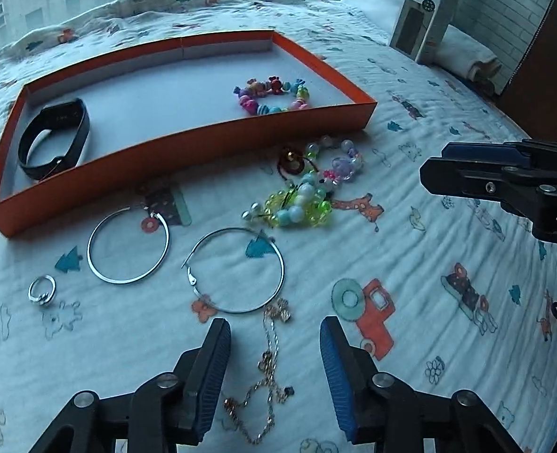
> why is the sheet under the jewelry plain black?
it isn't plain black, it's a pale sheet printed with little pictures like trees and animals.
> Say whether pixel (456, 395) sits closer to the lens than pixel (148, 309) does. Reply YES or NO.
YES.
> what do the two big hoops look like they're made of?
they look like they're made of thin, silvery metal.
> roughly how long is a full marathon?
about 42 kilometers
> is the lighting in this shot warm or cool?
it's cool, with a bluish tint over the whole scene.
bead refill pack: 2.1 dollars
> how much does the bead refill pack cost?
the bead refill pack costs 2.1 dollars.
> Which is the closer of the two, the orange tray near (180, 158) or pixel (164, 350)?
Pixel (164, 350).
